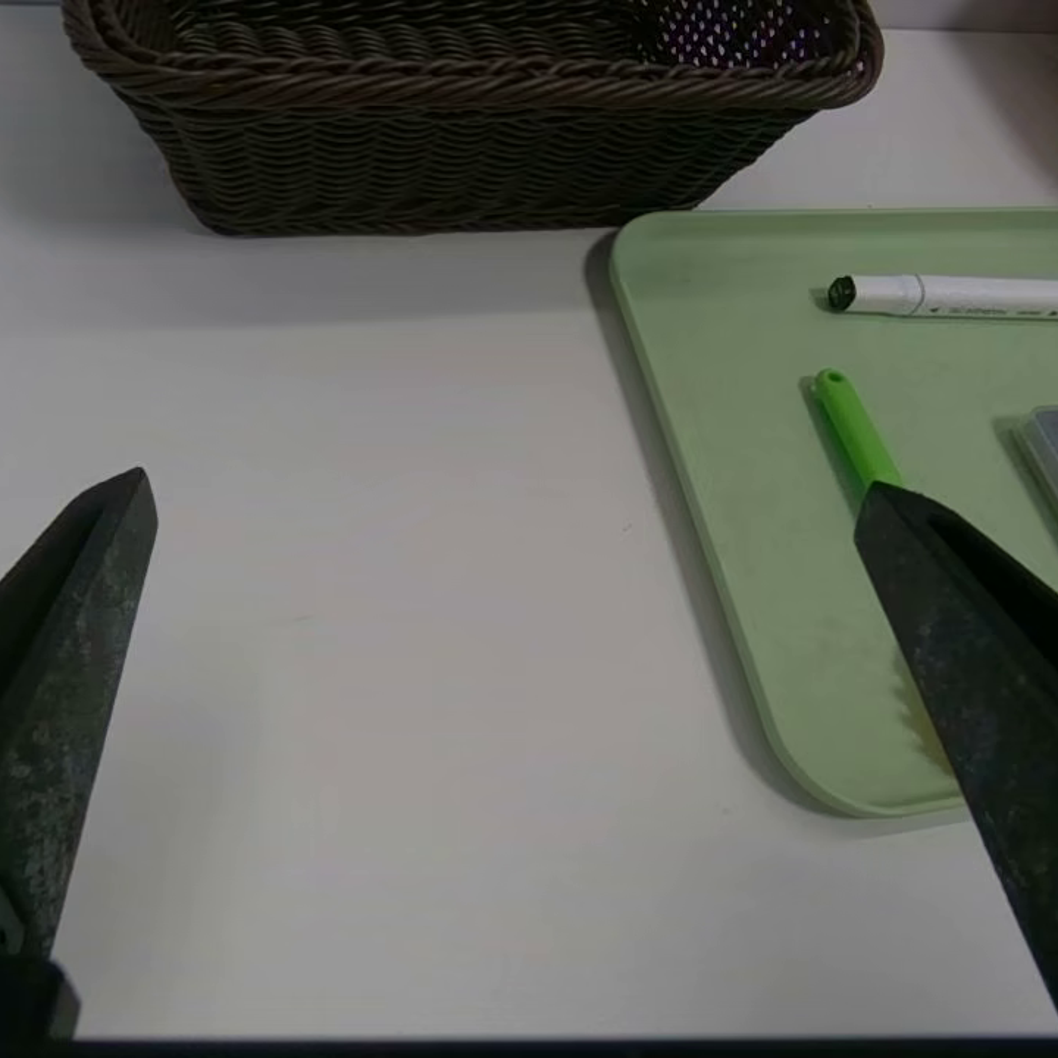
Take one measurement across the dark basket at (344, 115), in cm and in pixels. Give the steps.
True size ≈ 24.0 cm
Edges: (138, 117), (804, 117)
Apparent size = 804 − 138 = 666 px
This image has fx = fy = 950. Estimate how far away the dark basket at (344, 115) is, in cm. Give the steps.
Depth = focal length × true size ÷ apparent size = 950 × 24.0 ÷ 666 = 34.2 cm
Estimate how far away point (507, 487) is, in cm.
35.2
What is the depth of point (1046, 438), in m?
0.377
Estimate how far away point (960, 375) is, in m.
0.407
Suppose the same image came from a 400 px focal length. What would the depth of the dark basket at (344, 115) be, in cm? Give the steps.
Depth = focal length × true size ÷ apparent size = 400 × 24.0 ÷ 666 = 14.4 cm
